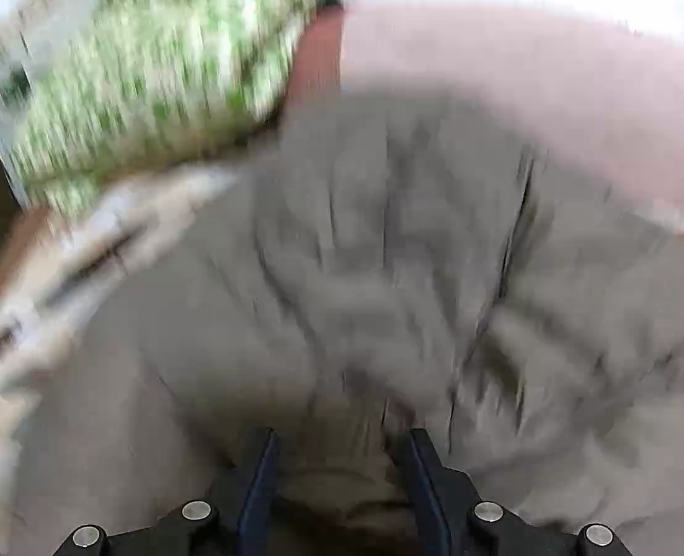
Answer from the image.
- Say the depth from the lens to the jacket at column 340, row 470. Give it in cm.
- I'd estimate 10.5 centimetres.
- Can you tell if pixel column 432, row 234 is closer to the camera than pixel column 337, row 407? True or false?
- false
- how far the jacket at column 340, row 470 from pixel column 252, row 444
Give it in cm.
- About 2.9 centimetres, straight-line.
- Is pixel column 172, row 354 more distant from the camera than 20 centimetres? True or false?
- false
